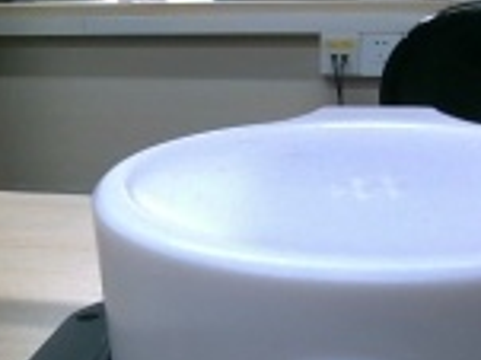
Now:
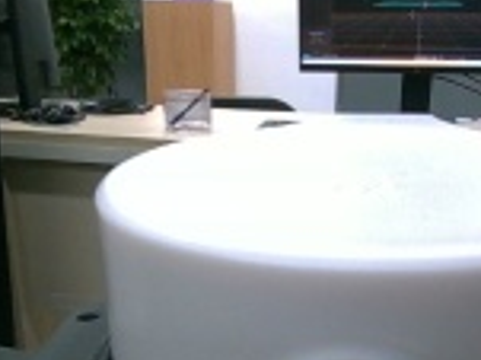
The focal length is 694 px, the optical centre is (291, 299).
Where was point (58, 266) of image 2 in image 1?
[17, 153]
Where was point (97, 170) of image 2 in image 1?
[48, 44]
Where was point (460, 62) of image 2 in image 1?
out of view
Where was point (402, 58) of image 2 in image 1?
out of view
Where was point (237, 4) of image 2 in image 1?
out of view
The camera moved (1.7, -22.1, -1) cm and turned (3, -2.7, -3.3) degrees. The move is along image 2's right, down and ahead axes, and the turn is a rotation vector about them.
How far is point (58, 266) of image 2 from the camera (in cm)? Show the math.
Match in image 1: (17, 153)
Lens distortion: small
Corrected for the turn = (17, 153) rotated by (-3, 2.7, 3.3) degrees = (64, 179)
Disparity in y = 179 - 266 = -87 px
Pixels from centre = 179 - 299 = -120 px
Depth = (focal length * move down - pixels from centre * move ahead) / disparity = (694 * (-22.1) - (-120) * (-1)) / (-87) = (-15337.4 - 120) / (-87) = -15457.4 / (-87) = 177.7 cm
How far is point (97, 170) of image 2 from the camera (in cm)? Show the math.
Match in image 1: (48, 44)
Lens distortion: small
Corrected for the turn = (48, 44) rotated by (-3, 2.7, 3.3) degrees = (102, 76)
Disparity in y = 76 - 170 = -94 px
Pixels from centre = 76 - 299 = -223 px
Depth = (focal length * move down - pixels from centre * move ahead) / disparity = (694 * (-22.1) - (-223) * (-1)) / (-94) = (-15337.4 - 223) / (-94) = -15560.4 / (-94) = 165.5 cm
